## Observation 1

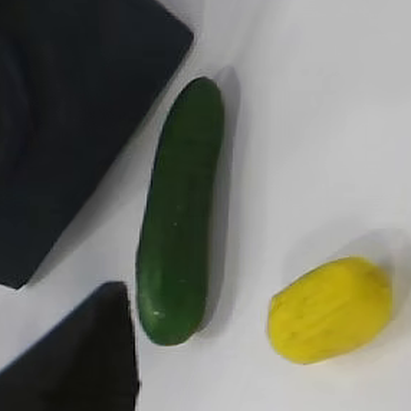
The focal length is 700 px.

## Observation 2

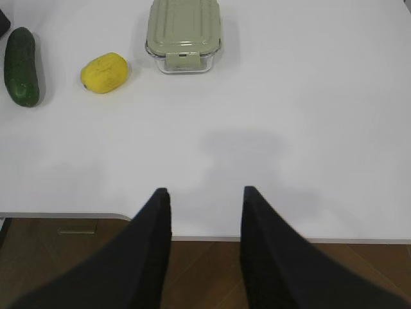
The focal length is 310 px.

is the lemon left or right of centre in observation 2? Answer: left
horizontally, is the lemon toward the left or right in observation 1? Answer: right
